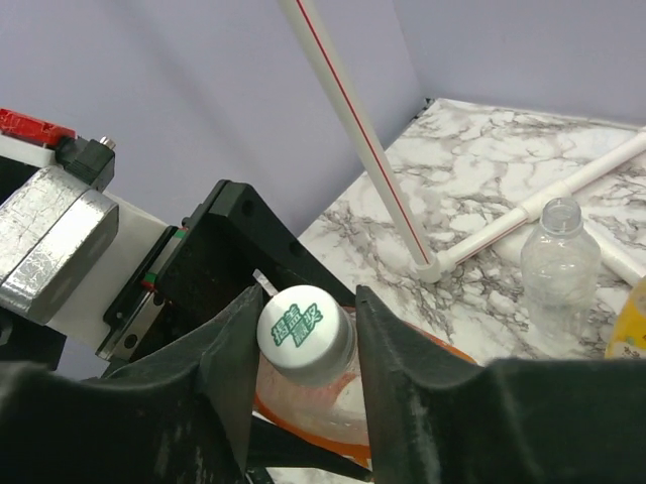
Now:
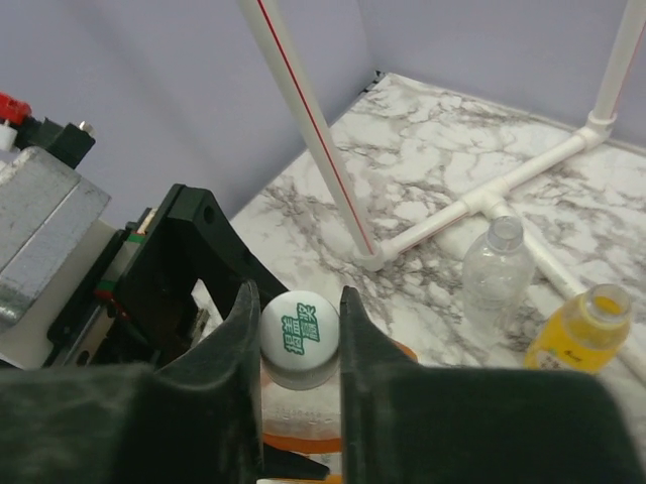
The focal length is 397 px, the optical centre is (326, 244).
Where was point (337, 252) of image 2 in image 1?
[394, 267]
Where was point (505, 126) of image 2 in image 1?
[562, 133]
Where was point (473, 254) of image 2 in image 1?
[530, 245]
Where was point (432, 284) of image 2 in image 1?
[494, 293]
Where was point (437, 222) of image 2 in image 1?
[495, 230]
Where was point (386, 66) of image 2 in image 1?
[435, 92]
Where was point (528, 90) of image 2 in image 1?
[583, 95]
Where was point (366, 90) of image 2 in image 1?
[417, 116]
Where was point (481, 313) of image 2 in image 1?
[547, 312]
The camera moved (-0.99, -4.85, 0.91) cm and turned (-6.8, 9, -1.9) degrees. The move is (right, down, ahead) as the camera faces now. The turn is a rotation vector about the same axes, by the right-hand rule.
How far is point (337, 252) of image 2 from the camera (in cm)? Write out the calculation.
In image 1: (394, 267)
Lens distortion: small
Without the rotation = (394, 267) rotated by (6.8, -9, 1.9) degrees = (331, 221)
Disparity in y = 221 - 252 = -31 px
Pixels from centre = 221 - 244 = -23 px
Depth = (focal length * move down - pixels from centre * move ahead) / disparity = (397 * (-4.85) - (-23) * 0.91) / (-31) = (-1925.45 - (-20.93)) / (-31) = -1904.52 / (-31) = 61.4 cm
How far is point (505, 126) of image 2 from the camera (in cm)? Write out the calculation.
In image 1: (562, 133)
Lens distortion: small
Without the rotation = (562, 133) rotated by (6.8, -9, 1.9) degrees = (495, 98)
Disparity in y = 98 - 126 = -28 px
Pixels from centre = 98 - 244 = -146 px
Depth = (focal length * move down - pixels from centre * move ahead) / disparity = (397 * (-4.85) - (-146) * 0.91) / (-28) = (-1925.45 - (-132.86)) / (-28) = -1792.59 / (-28) = 64.0 cm
